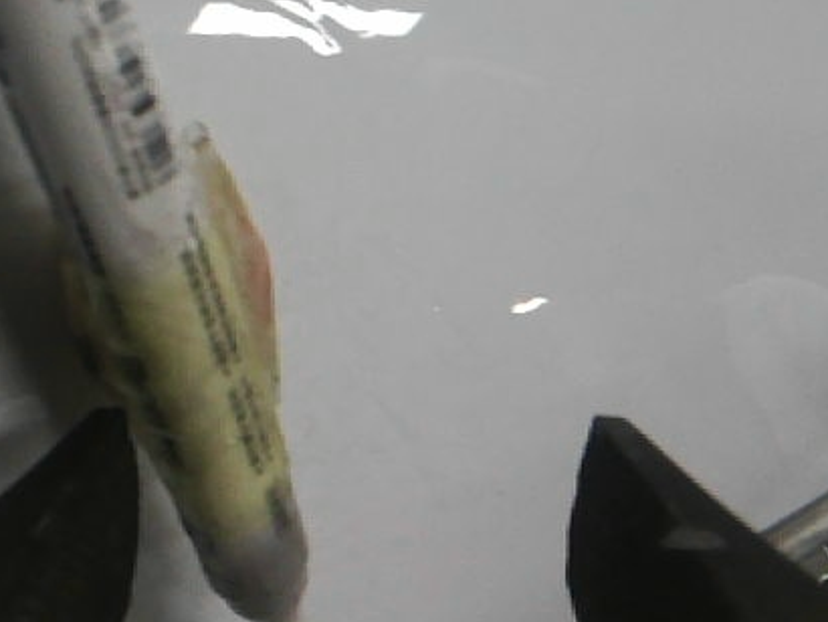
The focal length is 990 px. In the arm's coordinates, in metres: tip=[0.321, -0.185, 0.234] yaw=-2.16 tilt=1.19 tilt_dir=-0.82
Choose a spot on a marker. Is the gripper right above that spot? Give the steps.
Marker: at (162, 261)
Going straight down, the gripper lands at: (253, 566)
Error right in the image ≈ -0.030 m
Error up in the image ≈ 0.015 m
Image right, in the arm's axes = (cos(yaw), sin(yaw)) = (cos(-2.16), sin(-2.16)) = (-0.556, -0.831)
Image up, in the arm's axes = (-sin(yaw), cos(yaw)) = (0.831, -0.556)
Move = error right × image right + error up × image up = -0.030 × (-0.556, -0.831) + 0.015 × (0.831, -0.556) = (0.029, 0.017) m
Goal = tip + move = (0.321, -0.185) + (0.029, 0.017) = (0.350, -0.168) m
Length of the move = √(0.029² + 0.017²) = 0.034 m
Lined up (within 0.02 m)? 0.034 ≥ 0.02, so no
